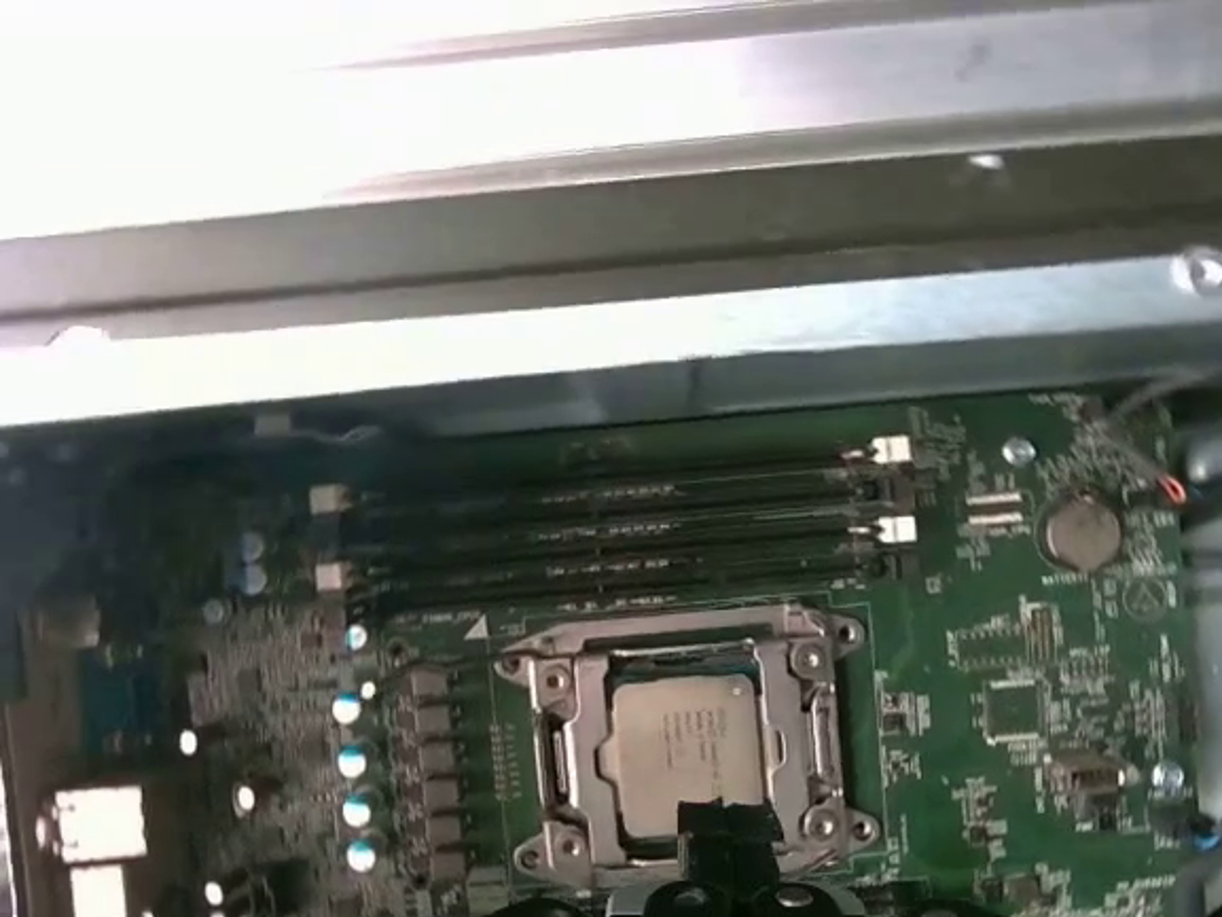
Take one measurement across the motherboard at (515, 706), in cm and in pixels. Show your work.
Physical size ≈ 31.2 cm
Edge pixels: (89, 719), (1192, 686)
Size in pixels = sqrt((1192 - 89)^2 + (719 - 686)^2) = 1103 px
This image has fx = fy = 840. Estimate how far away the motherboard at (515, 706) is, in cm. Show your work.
Distance = focal length * physical size / size in pixels = 840 * 31.2 / 1103 = 23.8 cm
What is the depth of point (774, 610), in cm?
23.7
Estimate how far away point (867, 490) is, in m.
0.229
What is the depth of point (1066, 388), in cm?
23.4
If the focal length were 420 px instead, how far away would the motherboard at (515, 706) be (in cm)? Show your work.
Distance = focal length * physical size / size in pixels = 420 * 31.2 / 1103 = 11.9 cm
